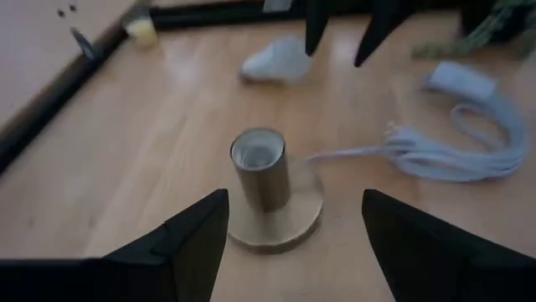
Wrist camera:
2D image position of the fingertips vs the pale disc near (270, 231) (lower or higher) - higher
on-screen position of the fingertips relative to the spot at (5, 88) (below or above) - below
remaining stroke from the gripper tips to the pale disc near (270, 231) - 9 centimetres
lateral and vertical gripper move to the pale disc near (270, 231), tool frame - left 1 centimetre, down 8 centimetres
